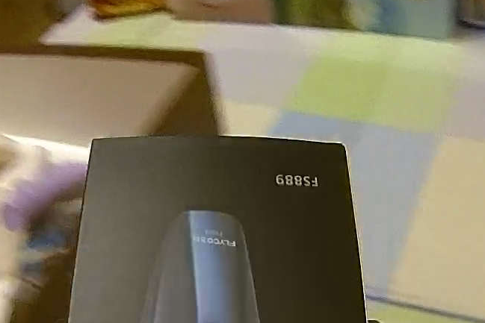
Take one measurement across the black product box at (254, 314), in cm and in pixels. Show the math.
True size ≈ 6.9 cm
Opposite edges: (70, 306), (365, 319)
Size in the image = sqrt((365 - 70)^2 + (319 - 306)^2) = 295 px
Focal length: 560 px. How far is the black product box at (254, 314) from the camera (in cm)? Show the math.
Distance = focal length * true size / size in the image = 560 * 6.9 / 295 = 13.1 cm
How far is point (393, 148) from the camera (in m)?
0.453
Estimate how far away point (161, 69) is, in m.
0.410
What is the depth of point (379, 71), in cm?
53.2
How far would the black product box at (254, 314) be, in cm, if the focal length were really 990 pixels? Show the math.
Distance = focal length * true size / size in the image = 990 * 6.9 / 295 = 23.2 cm
